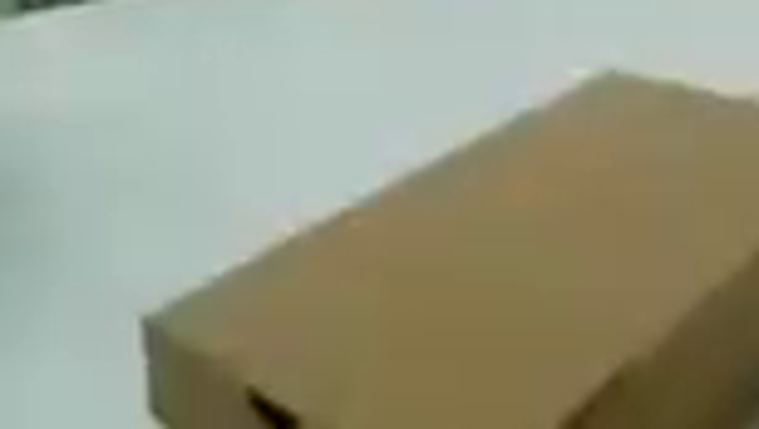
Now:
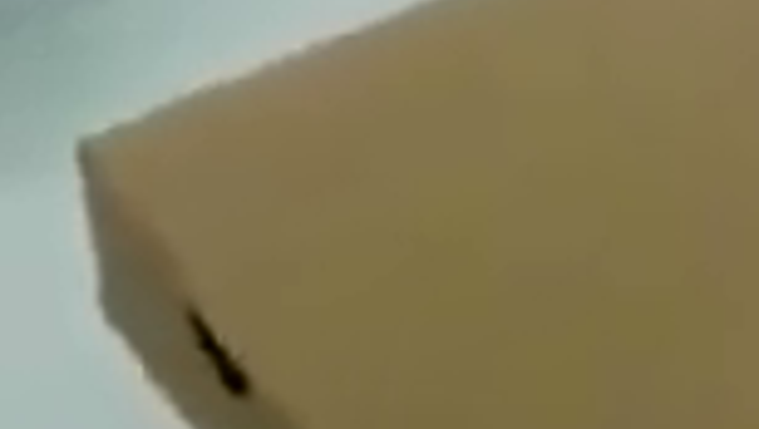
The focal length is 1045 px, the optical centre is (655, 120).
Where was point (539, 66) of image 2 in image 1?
[386, 264]
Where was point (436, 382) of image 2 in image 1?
[378, 411]
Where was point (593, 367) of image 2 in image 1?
[444, 399]
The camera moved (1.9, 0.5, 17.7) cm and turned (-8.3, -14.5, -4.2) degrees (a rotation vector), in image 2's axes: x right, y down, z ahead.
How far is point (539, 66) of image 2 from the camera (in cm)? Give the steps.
In image 1: (386, 264)
Lens distortion: too large to triangulate
Depth ≈ 19.8 cm
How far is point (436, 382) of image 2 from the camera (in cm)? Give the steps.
In image 1: (378, 411)
Lens distortion: too large to triangulate
Depth ≈ 12.7 cm
